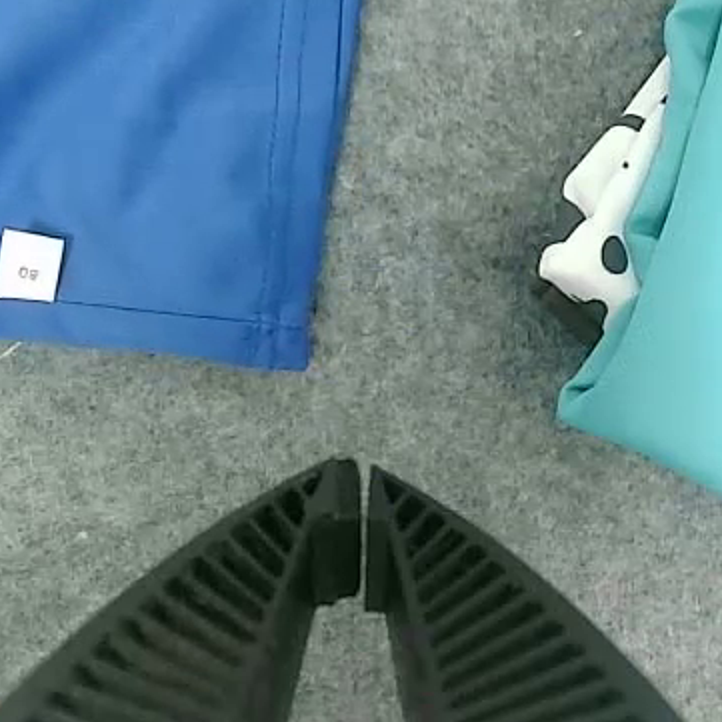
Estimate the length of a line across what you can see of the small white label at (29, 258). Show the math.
Real size ≈ 1.6 cm
Opposite edges: (23, 298), (34, 235)
Apparent size = sqrt((34 - 23)^2 + (298 - 235)^2) = 64 px
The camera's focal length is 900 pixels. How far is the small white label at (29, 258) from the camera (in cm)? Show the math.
Depth = focal length * real size / apparent size = 900 * 1.6 / 64 = 22.5 cm
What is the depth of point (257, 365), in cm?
24.5
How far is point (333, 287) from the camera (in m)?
0.259
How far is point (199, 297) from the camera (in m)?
0.241
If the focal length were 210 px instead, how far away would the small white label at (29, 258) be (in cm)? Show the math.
Depth = focal length * real size / apparent size = 210 * 1.6 / 64 = 5.2 cm
